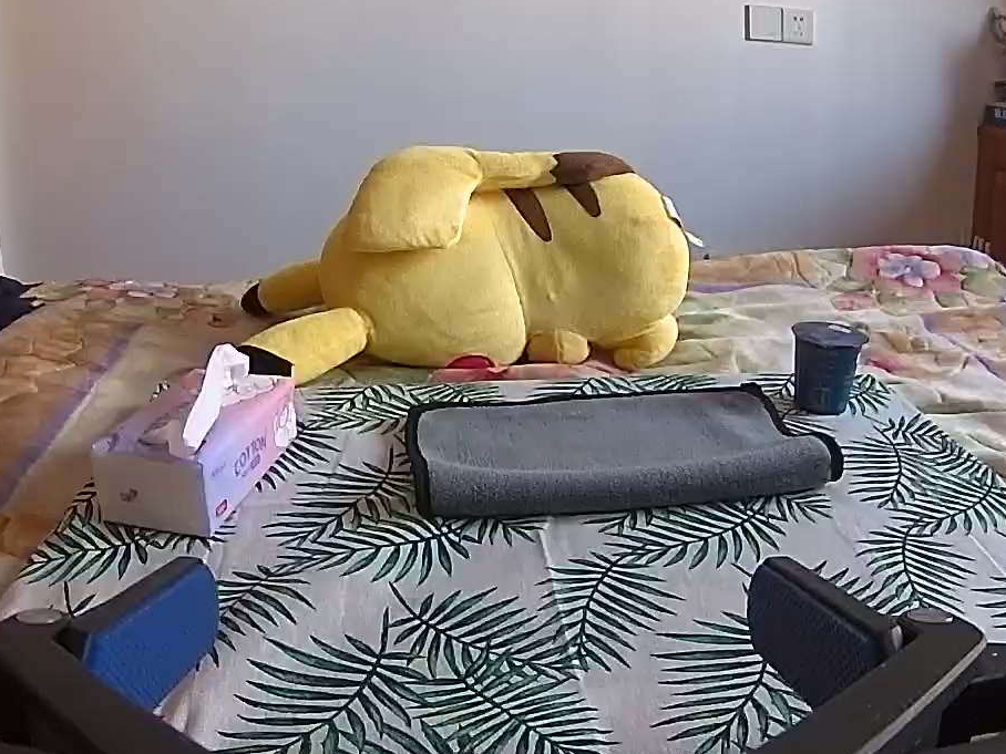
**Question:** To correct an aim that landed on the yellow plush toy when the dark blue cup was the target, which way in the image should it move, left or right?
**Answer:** right

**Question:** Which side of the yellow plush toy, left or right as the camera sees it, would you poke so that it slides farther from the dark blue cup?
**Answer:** right

